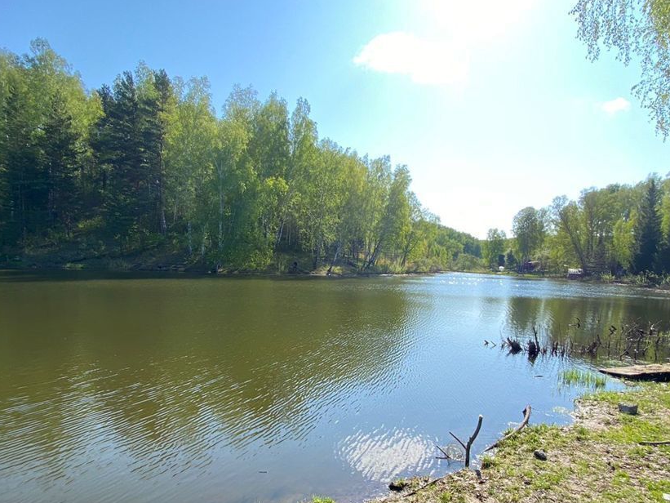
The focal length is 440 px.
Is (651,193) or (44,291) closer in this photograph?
(44,291)

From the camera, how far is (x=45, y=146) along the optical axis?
168 ft

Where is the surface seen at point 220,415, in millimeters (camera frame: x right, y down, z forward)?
(-2840, 4108, 10822)

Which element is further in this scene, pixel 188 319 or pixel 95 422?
pixel 188 319

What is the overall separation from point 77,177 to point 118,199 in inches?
295

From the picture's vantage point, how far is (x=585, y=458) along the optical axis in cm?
816

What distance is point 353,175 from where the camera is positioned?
63.7 metres

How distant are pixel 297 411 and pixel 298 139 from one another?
50427 mm

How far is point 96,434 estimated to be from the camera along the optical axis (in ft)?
31.1

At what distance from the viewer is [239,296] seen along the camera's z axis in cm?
3230

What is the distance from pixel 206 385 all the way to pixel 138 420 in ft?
8.72

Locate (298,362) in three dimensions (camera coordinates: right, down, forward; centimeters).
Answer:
(-132, 408, 1573)

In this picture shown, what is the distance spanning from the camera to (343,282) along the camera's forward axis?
162ft

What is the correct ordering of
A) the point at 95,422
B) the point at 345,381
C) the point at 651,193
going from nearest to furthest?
1. the point at 95,422
2. the point at 345,381
3. the point at 651,193

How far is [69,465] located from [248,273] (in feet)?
148

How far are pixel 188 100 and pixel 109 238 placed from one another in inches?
762

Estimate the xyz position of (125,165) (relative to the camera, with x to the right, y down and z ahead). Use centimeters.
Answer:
(-2424, -982, 5212)

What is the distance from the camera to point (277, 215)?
193ft

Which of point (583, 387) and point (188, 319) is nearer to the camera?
point (583, 387)

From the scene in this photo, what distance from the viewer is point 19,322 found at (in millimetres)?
19642

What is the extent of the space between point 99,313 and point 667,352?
1119 inches

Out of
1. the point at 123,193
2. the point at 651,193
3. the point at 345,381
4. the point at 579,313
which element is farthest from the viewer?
the point at 651,193

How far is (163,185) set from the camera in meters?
55.3
